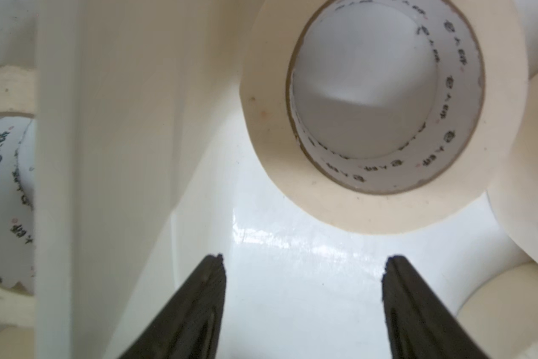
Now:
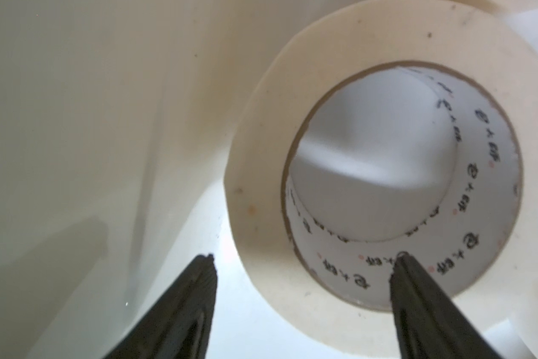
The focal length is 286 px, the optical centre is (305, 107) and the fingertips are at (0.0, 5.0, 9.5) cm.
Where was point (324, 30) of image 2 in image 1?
out of view
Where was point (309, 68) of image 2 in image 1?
out of view
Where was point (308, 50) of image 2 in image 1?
out of view
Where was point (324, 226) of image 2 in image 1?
[327, 148]
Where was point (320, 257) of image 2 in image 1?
[323, 160]
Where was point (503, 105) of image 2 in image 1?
[462, 8]
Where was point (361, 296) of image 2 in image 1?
[358, 184]
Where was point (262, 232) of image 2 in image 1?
[274, 133]
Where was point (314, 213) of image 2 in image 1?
[317, 136]
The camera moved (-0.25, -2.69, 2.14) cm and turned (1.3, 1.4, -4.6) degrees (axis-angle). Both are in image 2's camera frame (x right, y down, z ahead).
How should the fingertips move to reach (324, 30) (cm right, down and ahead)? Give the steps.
Same point in image 1: out of view, so can't triangulate
Depth ≈ 8.4 cm
Right of the camera ≈ 0.6 cm
Down from the camera ≈ -2.1 cm
Offset = (right, down, depth) − fingertips = (0.6, -2.1, 8.4) − (0.0, 5.0, 9.5) = (0.6, -7.1, -1.1) cm
Between the fingers? no
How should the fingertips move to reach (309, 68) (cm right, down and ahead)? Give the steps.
Same point in image 1: out of view, so can't triangulate
Depth ≈ 8.6 cm
Right of the camera = (x − centre x) × depth ÷ focal length = (309 − 305) × 8.6 ÷ 286 = 0.1 cm
Down from the camera = (y − centre y) × depth ÷ focal length = (68 − 107) × 8.6 ÷ 286 = -1.2 cm
Offset = (right, down, depth) − fingertips = (0.1, -1.2, 8.6) − (0.0, 5.0, 9.5) = (0.1, -6.2, -0.9) cm
Between the fingers? no
